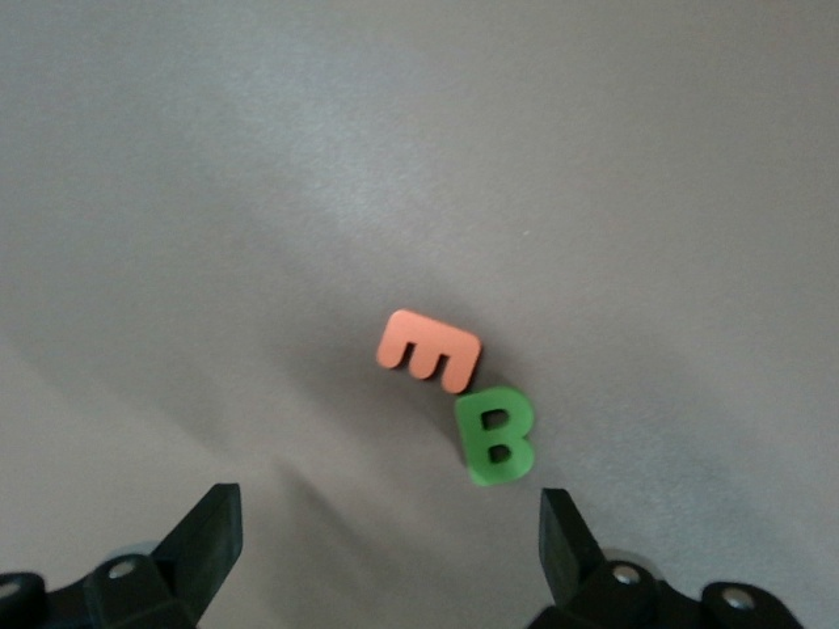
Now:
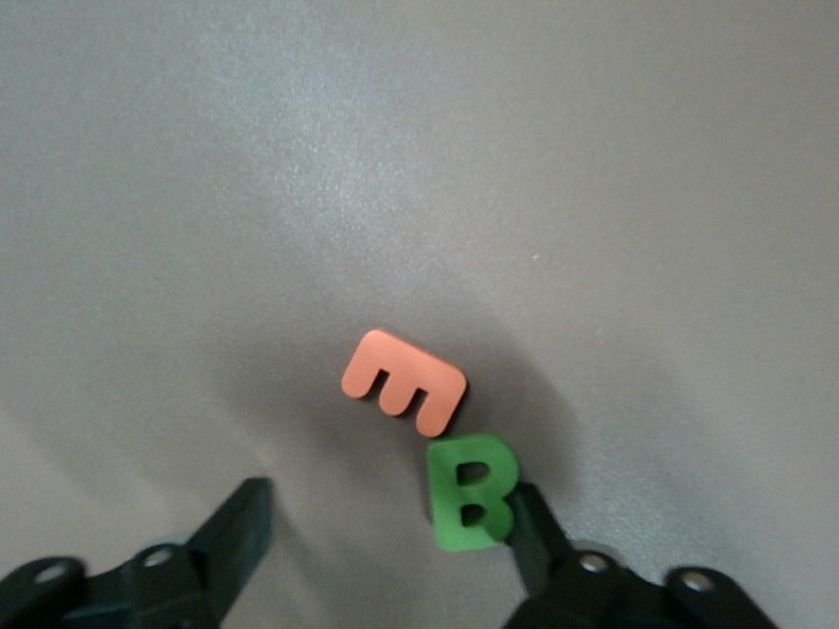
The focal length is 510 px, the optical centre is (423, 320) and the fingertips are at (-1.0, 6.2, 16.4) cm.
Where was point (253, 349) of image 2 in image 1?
[300, 339]
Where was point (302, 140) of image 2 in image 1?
[318, 161]
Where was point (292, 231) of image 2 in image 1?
[321, 236]
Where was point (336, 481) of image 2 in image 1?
[381, 438]
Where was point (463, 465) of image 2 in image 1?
[486, 413]
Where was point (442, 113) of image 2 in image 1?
[433, 122]
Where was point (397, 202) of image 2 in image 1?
[405, 201]
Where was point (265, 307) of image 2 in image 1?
[306, 303]
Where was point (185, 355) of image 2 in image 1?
[245, 351]
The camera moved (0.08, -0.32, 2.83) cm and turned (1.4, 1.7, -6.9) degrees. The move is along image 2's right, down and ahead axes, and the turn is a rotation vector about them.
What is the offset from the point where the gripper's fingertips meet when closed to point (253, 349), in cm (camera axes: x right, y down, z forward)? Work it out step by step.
In image 1: (300, 339)
Lens distortion: small
Without the rotation = (300, 339) rotated by (-1.4, -1.7, 6.9) degrees = (282, 336)
Parallax in x = 282 − 253 = 29 px
Pixels from centre = 282 − 423 = -141 px
Depth = (focal length × move right − pixels from centre × move ahead) ÷ parallax = (510 × 0.08 − (-141) × 2.83) ÷ 29 = (40.8 − (-399.03)) ÷ 29 = 439.83 ÷ 29 = 15.2 cm
Right of the camera = (x − centre x) × depth ÷ focal length = (253 − 423) × 15.2 ÷ 510 = -5.1 cm
Down from the camera = (y − centre y) × depth ÷ focal length = (349 − 320) × 15.2 ÷ 510 = 0.9 cm
Offset = (right, down, depth) − fingertips = (-5.1, 0.9, 15.2) − (-1.0, 6.2, 16.4) = (-4.1, -5.3, -1.2) cm
Between the fingers? no
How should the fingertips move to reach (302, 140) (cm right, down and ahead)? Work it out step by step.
In image 1: (318, 161)
Lens distortion: small
Without the rotation = (318, 161) rotated by (-1.4, -1.7, 6.9) degrees = (322, 161)
Parallax in y = 161 − 140 = 21 px
Pixels from centre = 161 − 320 = -159 px
Depth = (focal length × move down − pixels from centre × move ahead) ÷ parallax = (510 × (-0.32) − (-159) × 2.83) ÷ 21 = (-163.2 − (-449.97)) ÷ 21 = 286.77 ÷ 21 = 13.7 cm
Right of the camera = (x − centre x) × depth ÷ focal length = (302 − 423) × 13.7 ÷ 510 = -3.3 cm
Down from the camera = (y − centre y) × depth ÷ focal length = (140 − 320) × 13.7 ÷ 510 = -4.8 cm
Offset = (right, down, depth) − fingertips = (-3.3, -4.8, 13.7) − (-1.0, 6.2, 16.4) = (-2.3, -11.0, -2.7) cm
Between the fingers? no
